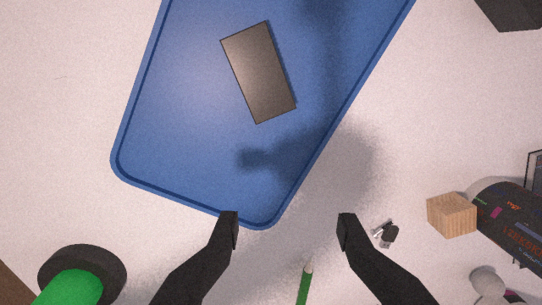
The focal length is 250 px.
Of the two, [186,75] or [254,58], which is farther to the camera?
[186,75]

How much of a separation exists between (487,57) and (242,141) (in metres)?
0.263

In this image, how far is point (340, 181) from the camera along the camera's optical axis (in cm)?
29.3

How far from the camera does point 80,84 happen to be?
0.231m

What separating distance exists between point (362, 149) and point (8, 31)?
1.135 feet

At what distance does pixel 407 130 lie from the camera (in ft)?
0.905

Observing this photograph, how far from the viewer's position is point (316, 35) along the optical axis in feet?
0.755

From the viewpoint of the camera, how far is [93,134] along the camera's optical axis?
249 mm

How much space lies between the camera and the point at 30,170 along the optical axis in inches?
10.12

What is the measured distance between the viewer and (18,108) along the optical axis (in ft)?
0.769

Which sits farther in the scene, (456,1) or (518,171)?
(518,171)

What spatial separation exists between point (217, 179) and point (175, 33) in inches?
5.78

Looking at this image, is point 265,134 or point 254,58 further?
point 265,134

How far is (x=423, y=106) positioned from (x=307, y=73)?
0.434 feet

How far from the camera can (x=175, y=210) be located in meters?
0.288

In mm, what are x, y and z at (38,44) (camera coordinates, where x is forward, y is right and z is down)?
(217, -202, -94)

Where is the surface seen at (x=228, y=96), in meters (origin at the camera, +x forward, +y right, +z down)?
(0.243, -0.042, -0.055)
